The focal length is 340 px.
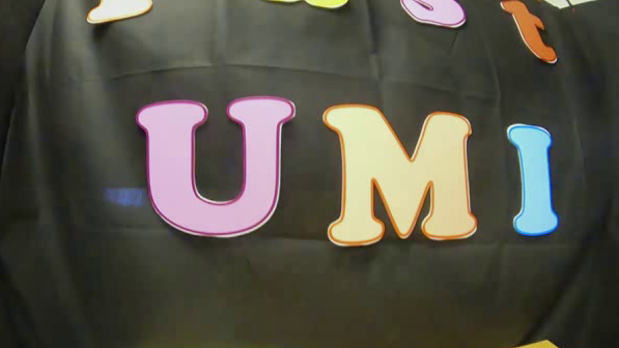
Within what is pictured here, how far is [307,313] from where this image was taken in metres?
0.65

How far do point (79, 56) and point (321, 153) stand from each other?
61.0 centimetres

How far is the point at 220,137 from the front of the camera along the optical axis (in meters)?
0.63

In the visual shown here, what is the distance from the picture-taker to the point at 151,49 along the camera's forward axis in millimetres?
620

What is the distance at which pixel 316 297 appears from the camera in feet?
2.13

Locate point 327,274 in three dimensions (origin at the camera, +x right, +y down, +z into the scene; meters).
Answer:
(0.043, 0.230, 0.651)

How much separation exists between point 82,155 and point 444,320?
3.093ft

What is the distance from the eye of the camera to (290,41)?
663 mm

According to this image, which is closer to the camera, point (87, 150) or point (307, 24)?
point (87, 150)

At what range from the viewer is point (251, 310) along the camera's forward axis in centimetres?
64.2

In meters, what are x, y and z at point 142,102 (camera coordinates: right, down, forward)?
(-0.335, -0.184, 0.617)

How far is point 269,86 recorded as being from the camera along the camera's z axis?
648 millimetres

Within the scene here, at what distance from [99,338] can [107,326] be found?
0.06 m

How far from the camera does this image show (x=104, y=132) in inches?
23.99

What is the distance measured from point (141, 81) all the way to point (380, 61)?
1.689 feet

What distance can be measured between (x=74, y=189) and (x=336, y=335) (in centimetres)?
70.7

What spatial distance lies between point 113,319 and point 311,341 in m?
0.49

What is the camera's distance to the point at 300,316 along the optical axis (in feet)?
2.13

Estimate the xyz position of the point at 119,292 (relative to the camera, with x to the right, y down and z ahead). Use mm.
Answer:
(-426, 306, 620)
